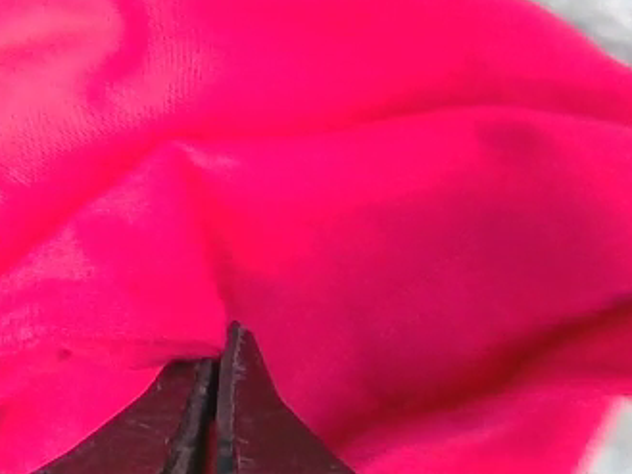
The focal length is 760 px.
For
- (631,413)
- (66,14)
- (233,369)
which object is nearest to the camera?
(233,369)

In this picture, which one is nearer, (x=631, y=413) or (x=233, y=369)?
(x=233, y=369)

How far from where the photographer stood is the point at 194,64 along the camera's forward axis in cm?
14.2

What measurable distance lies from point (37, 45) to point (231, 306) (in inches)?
2.45

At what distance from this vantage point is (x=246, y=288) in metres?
0.152

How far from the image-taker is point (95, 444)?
0.282ft

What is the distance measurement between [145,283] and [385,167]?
53 millimetres

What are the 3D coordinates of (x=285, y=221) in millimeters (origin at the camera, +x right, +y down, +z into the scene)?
(-6, -3, 151)

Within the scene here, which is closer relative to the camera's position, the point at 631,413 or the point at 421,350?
the point at 421,350

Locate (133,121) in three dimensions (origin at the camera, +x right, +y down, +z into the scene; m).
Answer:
(-0.035, -0.022, 0.142)

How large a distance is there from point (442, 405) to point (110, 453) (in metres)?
0.103

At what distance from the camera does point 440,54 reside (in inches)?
6.02

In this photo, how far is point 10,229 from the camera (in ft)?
0.465

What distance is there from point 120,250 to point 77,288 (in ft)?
0.035

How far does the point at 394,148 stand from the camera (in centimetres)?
15.3

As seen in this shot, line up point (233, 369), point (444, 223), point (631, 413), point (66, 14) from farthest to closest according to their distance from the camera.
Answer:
point (631, 413), point (444, 223), point (66, 14), point (233, 369)

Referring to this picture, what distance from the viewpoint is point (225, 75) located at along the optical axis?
0.471ft

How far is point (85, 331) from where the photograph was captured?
5.41 inches

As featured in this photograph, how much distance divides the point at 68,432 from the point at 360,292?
0.222ft

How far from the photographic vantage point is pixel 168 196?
14.3 cm

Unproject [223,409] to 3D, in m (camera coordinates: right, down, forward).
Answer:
(-0.012, 0.023, 0.099)

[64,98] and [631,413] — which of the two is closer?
[64,98]

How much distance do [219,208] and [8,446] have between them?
6.8 cm
